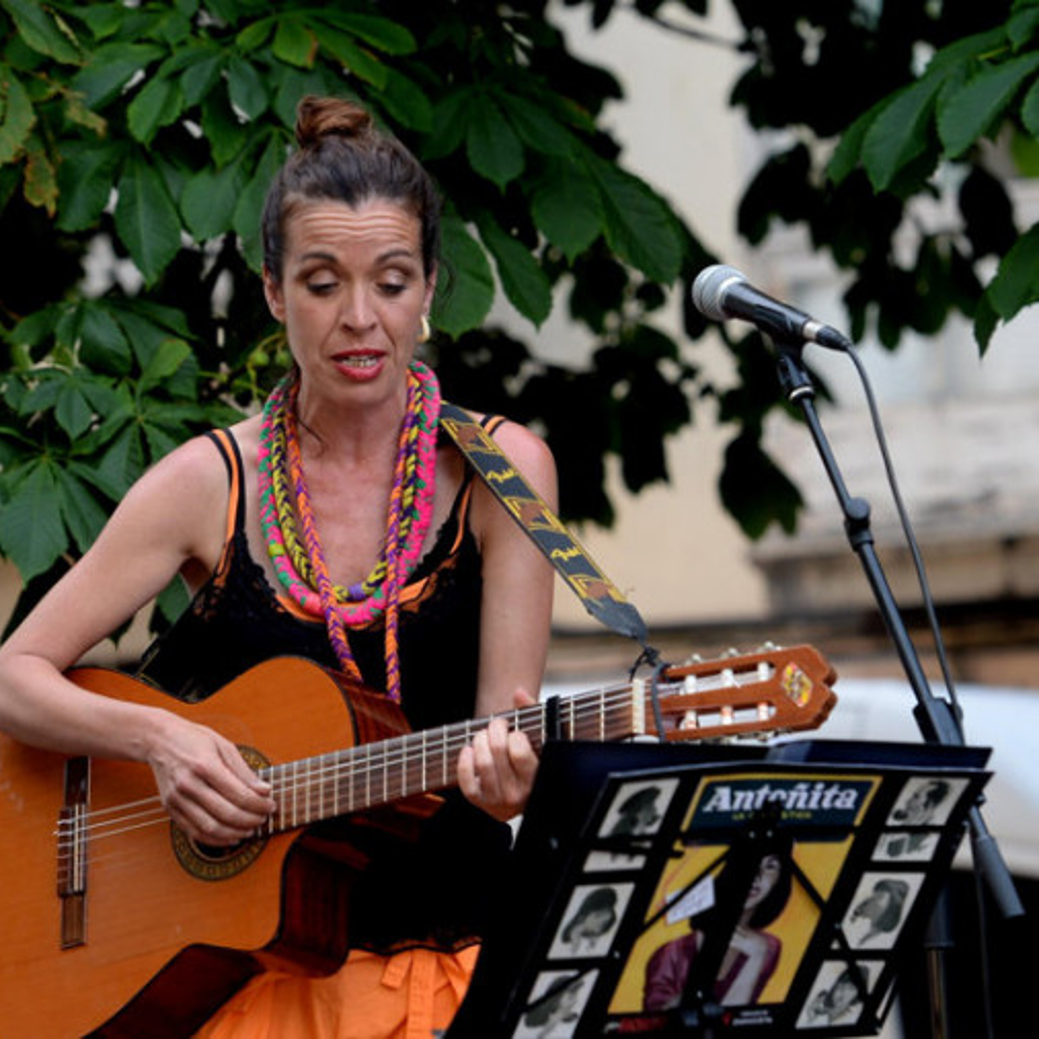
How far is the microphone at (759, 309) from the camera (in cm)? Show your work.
Edge pixels: (705, 267), (845, 351)
Actual size across the view ≈ 23.9 cm
Apparent size = √((845 - 705)² + (351 - 267)²) = 163 px
Focal length ≈ 4780 px
Depth = focal length · actual size / apparent size = 4780 · 23.9 / 163 = 700.9 cm
